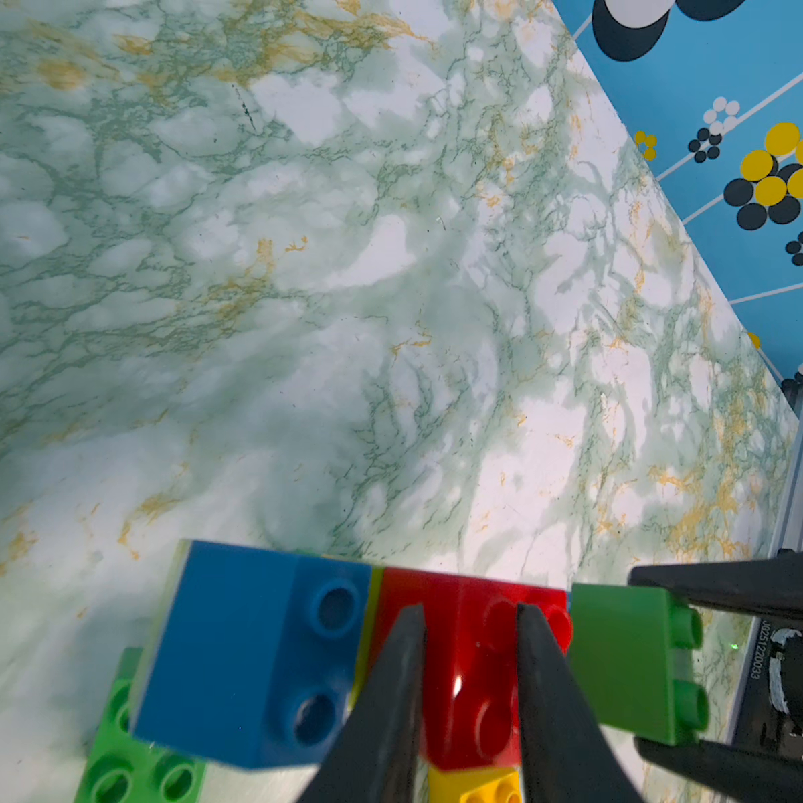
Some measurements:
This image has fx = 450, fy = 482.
(1) Determine the axial distance between the fingertips and the small green brick at column 637, row 631.
Solution: 14 mm
(2) In the left-right direction, how far is the small green brick at column 637, row 631 from the fingers?
Solution: right 46 mm
(3) Determine how far the end effector tips are from the blue brick at column 245, row 678.
Solution: 41 mm
